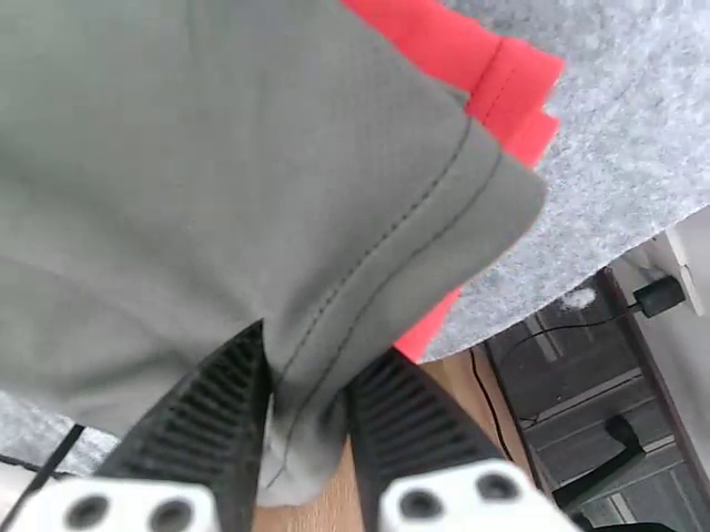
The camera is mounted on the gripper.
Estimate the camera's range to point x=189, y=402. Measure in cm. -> 9.4 cm
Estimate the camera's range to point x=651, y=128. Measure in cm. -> 16.0 cm
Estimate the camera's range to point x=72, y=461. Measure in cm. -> 24.4 cm
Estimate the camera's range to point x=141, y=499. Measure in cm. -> 7.4 cm
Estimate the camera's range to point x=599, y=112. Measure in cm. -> 15.8 cm
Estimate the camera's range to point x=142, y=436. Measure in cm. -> 8.6 cm
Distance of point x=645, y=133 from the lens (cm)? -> 16.1 cm
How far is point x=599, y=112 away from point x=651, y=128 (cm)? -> 1.8 cm
